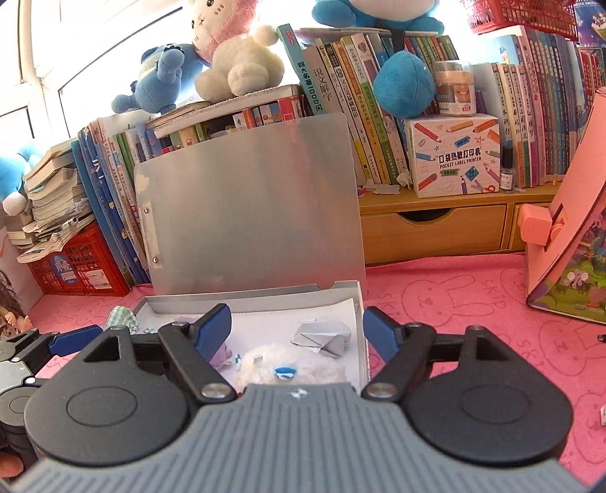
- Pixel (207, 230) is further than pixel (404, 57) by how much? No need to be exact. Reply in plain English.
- Seen from the camera, pixel (207, 230) lies further off than pixel (404, 57) by about 11 centimeters.
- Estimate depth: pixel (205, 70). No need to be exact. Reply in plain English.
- Pixel (205, 70) is at a depth of 34 centimeters.
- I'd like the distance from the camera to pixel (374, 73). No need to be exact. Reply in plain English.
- Pixel (374, 73) is at a depth of 30 centimeters.
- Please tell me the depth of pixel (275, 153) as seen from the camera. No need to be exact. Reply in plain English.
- The distance between the lens and pixel (275, 153) is 31 centimeters.
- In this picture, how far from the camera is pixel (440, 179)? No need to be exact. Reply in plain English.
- As far as I can tell, pixel (440, 179) is 30 centimeters from the camera.
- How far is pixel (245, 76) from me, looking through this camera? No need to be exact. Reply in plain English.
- Pixel (245, 76) is at a depth of 31 centimeters.
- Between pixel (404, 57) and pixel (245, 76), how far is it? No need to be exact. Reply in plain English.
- A straight line from pixel (245, 76) to pixel (404, 57) would be 19 centimeters long.
